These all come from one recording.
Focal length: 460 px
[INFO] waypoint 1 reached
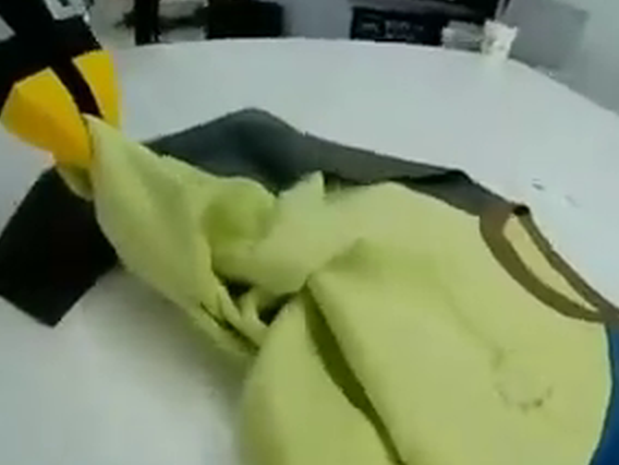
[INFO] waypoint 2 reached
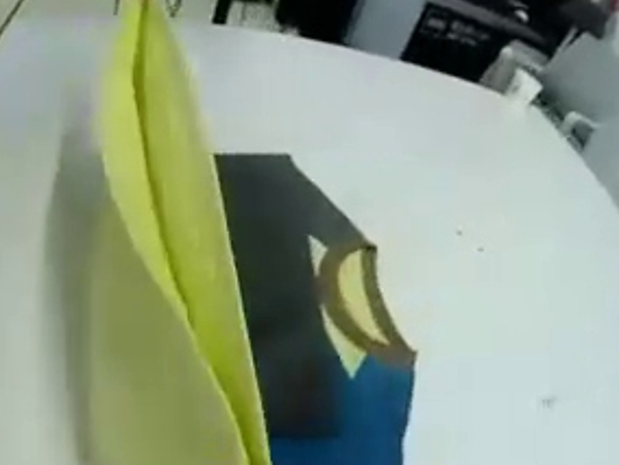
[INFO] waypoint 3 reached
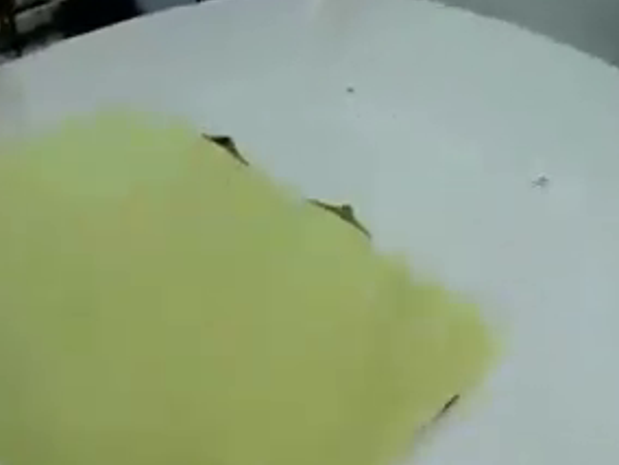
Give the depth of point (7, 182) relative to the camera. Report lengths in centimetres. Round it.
30 centimetres
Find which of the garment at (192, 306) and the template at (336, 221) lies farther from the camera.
the template
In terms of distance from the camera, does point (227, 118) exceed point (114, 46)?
no
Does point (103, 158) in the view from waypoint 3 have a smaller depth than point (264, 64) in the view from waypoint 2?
yes
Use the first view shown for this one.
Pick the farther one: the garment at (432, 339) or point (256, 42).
point (256, 42)
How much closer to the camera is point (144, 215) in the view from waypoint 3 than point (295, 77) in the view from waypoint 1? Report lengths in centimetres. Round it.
24 centimetres
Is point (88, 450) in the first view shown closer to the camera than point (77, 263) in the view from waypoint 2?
yes
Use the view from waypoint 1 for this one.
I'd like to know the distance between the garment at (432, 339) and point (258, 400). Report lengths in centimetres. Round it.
6 centimetres
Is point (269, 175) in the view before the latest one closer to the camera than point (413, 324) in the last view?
no
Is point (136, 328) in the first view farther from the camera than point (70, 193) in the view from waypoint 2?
no
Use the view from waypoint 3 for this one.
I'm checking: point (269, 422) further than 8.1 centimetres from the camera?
yes
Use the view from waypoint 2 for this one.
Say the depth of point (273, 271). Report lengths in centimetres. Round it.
40 centimetres
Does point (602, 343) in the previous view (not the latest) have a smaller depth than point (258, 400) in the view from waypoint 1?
no
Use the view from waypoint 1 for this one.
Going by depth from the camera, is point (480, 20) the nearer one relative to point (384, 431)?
no
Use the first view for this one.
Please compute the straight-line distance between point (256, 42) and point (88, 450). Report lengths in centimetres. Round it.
62 centimetres
